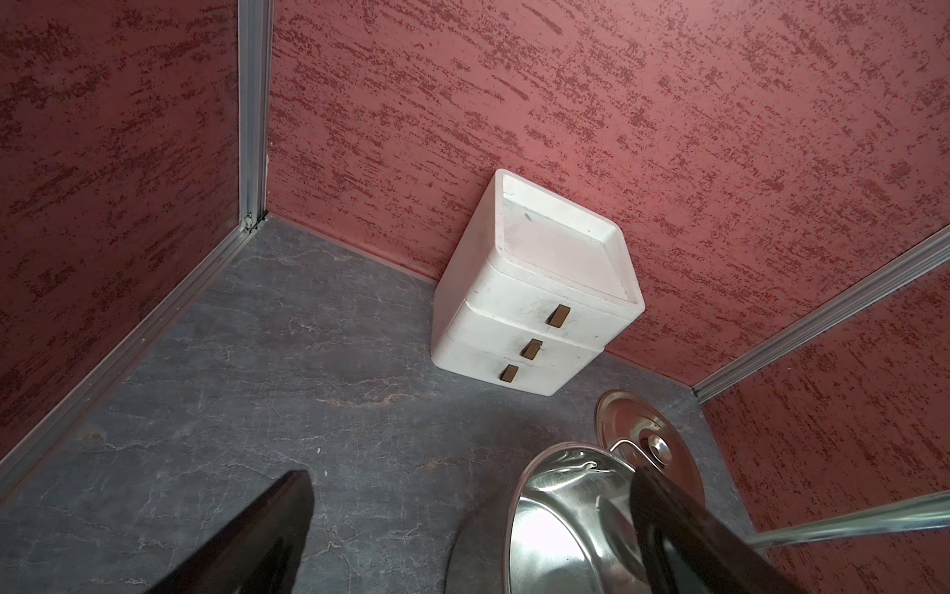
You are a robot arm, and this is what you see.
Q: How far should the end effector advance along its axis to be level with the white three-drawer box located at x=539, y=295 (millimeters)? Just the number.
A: 367
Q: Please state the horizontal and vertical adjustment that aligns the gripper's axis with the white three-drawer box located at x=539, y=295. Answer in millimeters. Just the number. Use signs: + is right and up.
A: (98, -130)
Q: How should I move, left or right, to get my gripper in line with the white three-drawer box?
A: right
